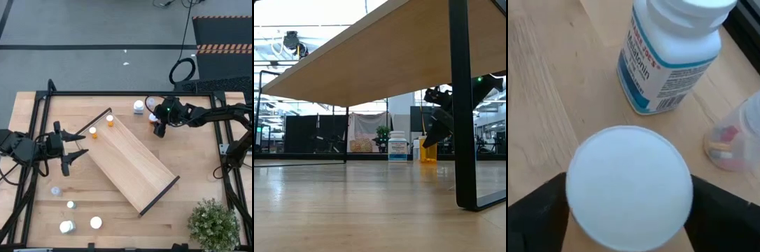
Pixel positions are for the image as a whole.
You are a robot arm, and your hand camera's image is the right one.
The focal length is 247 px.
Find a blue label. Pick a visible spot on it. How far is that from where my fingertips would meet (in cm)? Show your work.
Where the fingertips would meet: at (621, 181), depth ≈ 10.9 cm
Blue label: at (651, 70), depth ≈ 13.4 cm
Ahead = object depth − fingertip depth = 13.4 − 10.9 = 2.5 cm
Right of the fingertips ≈ 1.8 cm
Down from the fingertips ≈ -5.6 cm
Straight-line distance = √(ahead² + right² + down²) = √(2.5² + 1.8² + (-5.6)²) = 6.4 cm
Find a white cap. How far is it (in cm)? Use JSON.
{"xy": [629, 187], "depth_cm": 8.2}
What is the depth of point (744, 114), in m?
0.131
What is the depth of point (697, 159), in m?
0.164
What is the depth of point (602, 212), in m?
0.078
